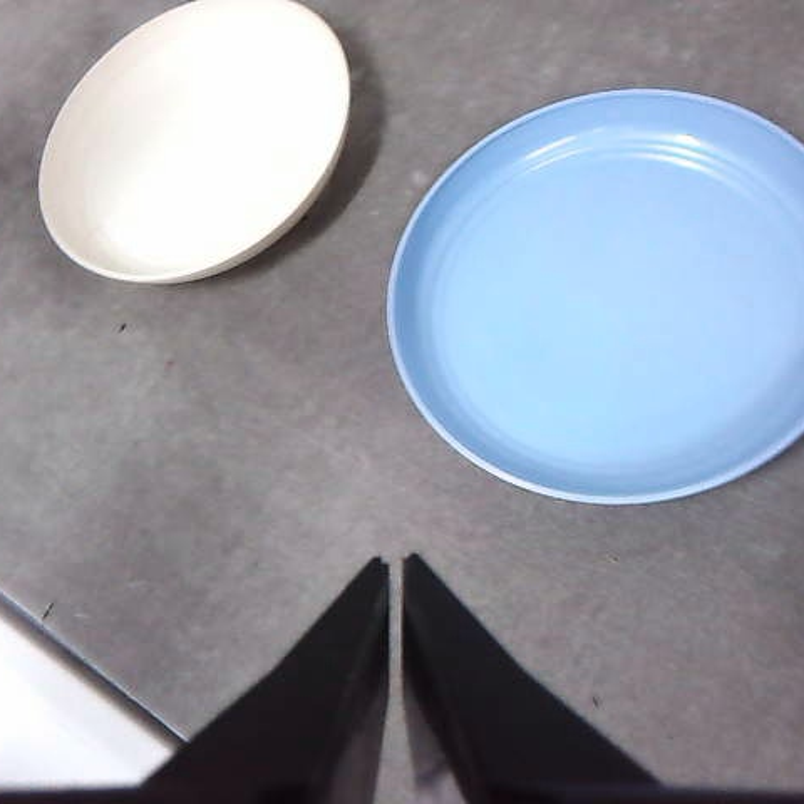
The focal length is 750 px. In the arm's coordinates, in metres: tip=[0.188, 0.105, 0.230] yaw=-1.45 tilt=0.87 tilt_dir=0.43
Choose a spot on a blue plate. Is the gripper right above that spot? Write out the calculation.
Blue plate: pixel (630, 283)
Where the gripper would land: (564, 688)
Gap right in the picture ~ 0.046 m
Gap up in the picture ~ 0.173 m
Picture right, in the arm's axes = (cos(yaw), sin(yaw)) = (cos(-1.45), sin(-1.45)) = (0.121, -0.993)
Picture up, in the arm's axes = (-sin(yaw), cos(yaw)) = (0.993, 0.121)
Move = gap right * picture right + gap up * picture up = 0.046 * (0.121, -0.993) + 0.173 * (0.993, 0.121) = (0.177, -0.025) m
Goal = tip + move = (0.188, 0.105) + (0.177, -0.025) = (0.365, 0.080) m
Length of the move = sqrt(0.177**2 + (-0.025)**2) = 0.179 m
Lined up (within 0.02 m)? 0.179 >= 0.02, so no
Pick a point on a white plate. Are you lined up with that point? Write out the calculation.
White plate: pixel (195, 143)
Where the gripper would land: (564, 688)
Gap right in the picture ~ -0.194 m
Gap up in the picture ~ 0.314 m
Picture right, in the arm's axes = (cos(yaw), sin(yaw)) = (cos(-1.45), sin(-1.45)) = (0.121, -0.993)
Picture up, in the arm's axes = (-sin(yaw), cos(yaw)) = (0.993, 0.121)
Move = gap right * picture right + gap up * picture up = -0.194 * (0.121, -0.993) + 0.314 * (0.993, 0.121) = (0.288, 0.231) m
Goal = tip + move = (0.188, 0.105) + (0.288, 0.231) = (0.476, 0.336) m
Length of the move = sqrt(0.288**2 + 0.231**2) = 0.369 m
Lined up (within 0.02 m)? 0.369 >= 0.02, so no
